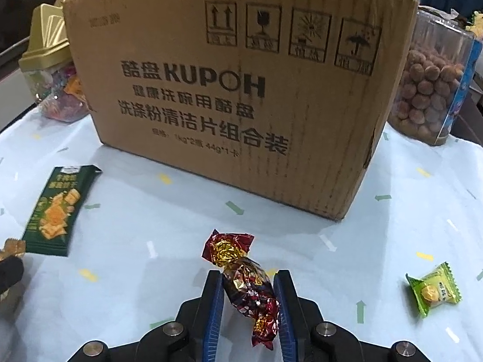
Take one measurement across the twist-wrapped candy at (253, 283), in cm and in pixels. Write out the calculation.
Actual size ≈ 1.9 cm
Edge pixels: (228, 297), (267, 276)
Size in the image = √((267 − 228)² + (297 − 276)²) = 44 px
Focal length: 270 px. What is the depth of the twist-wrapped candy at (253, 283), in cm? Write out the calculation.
Distance from the camera = focal length × actual size / size in the image = 270 × 1.9 / 44 = 11.7 cm
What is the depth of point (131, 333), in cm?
13.0
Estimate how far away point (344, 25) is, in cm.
8.7
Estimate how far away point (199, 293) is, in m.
0.148
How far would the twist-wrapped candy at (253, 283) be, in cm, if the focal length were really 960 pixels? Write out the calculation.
Distance from the camera = focal length × actual size / size in the image = 960 × 1.9 / 44 = 41.5 cm
